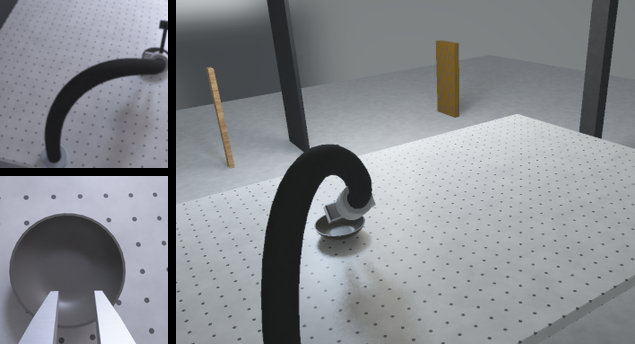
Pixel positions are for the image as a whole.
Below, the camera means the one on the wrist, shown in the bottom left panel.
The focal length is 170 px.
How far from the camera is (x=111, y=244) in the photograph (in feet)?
0.684

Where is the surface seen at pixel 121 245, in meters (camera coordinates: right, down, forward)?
(0.052, -0.021, 0.237)

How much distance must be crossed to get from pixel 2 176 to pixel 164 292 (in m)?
0.274

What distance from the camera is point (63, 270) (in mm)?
216

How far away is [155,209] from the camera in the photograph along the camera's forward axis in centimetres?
25.4

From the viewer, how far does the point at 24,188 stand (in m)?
0.234

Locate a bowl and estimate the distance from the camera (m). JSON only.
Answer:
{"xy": [67, 267], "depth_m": 0.217}

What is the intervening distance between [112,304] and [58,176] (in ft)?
0.632

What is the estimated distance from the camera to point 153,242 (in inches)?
9.58

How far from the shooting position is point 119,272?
0.203 metres

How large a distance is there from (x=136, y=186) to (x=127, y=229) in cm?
7.1

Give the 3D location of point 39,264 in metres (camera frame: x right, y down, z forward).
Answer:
(-0.056, 0.006, 0.212)

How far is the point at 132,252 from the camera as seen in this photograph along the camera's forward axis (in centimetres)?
23.7

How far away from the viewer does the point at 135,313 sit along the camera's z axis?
0.725 ft
